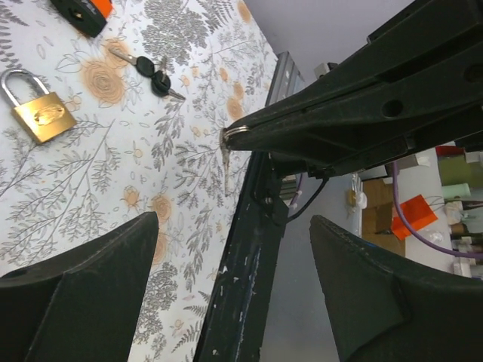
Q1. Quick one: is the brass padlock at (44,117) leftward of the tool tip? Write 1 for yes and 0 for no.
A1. 1

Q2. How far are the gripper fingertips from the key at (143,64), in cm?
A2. The fingertips are 25.8 centimeters from the key at (143,64).

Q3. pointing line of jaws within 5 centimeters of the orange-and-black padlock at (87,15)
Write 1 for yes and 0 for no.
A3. 0

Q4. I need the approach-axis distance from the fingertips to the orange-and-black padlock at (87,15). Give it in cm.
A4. About 20.5 centimeters, forward only.

